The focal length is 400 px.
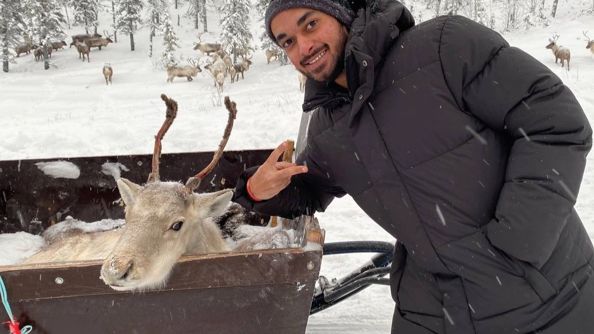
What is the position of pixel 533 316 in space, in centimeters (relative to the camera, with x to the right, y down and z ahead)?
(110, 69, 183)

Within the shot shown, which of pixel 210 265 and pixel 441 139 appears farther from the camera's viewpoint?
pixel 210 265

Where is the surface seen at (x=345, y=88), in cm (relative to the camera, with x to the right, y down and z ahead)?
(28, -44, 223)

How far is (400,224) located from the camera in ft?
6.89

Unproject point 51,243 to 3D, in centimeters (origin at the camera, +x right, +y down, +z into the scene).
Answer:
(-243, 76, 412)

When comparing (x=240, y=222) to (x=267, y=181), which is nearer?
(x=267, y=181)

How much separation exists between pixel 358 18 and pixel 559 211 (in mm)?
1299

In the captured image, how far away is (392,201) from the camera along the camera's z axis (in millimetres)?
2059

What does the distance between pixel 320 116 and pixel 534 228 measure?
4.22 ft

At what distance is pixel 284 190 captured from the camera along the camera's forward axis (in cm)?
253

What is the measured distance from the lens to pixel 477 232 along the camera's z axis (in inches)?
73.7

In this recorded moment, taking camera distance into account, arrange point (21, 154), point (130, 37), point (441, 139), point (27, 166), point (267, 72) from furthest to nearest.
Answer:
1. point (130, 37)
2. point (267, 72)
3. point (21, 154)
4. point (27, 166)
5. point (441, 139)

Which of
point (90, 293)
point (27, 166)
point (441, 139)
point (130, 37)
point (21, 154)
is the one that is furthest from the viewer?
point (130, 37)

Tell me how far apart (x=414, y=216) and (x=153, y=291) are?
154cm

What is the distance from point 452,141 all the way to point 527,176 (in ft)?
1.18

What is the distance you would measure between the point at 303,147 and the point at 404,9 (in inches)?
58.2

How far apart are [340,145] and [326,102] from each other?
25 cm

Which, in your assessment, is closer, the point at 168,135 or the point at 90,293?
the point at 90,293

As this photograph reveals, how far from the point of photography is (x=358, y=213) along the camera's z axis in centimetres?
621

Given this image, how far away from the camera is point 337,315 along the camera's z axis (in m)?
4.07

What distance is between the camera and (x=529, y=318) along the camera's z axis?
6.01ft

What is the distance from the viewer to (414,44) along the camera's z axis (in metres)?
1.95

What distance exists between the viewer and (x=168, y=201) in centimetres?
293
